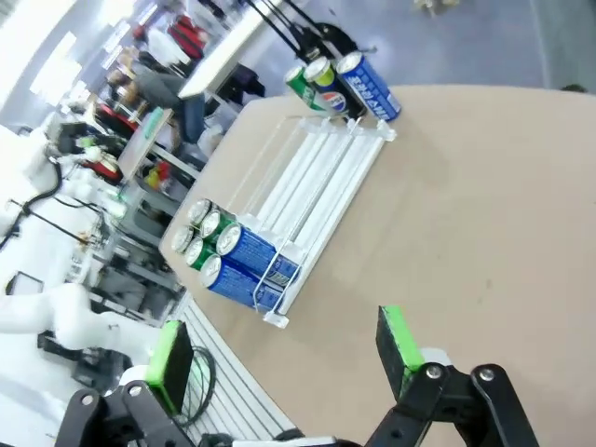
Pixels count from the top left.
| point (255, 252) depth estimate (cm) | 47.6 |
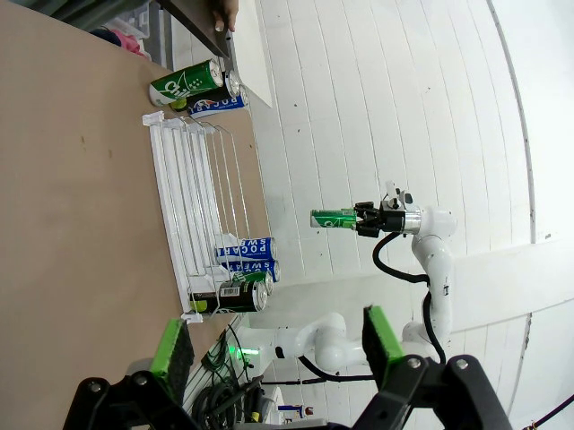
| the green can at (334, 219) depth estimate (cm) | 89.3 |
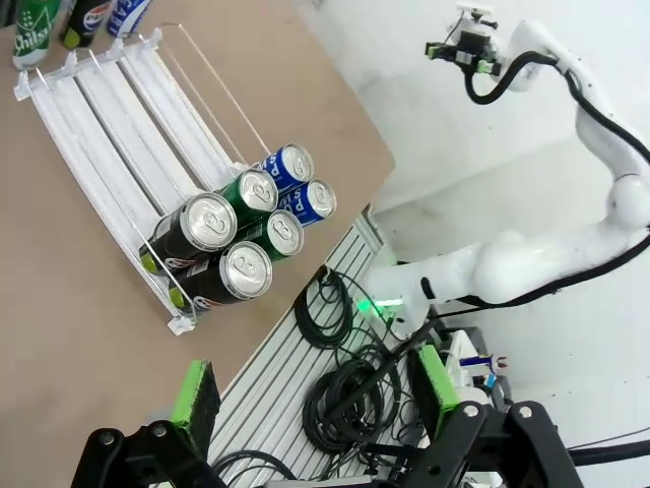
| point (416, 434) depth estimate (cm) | 89.0 |
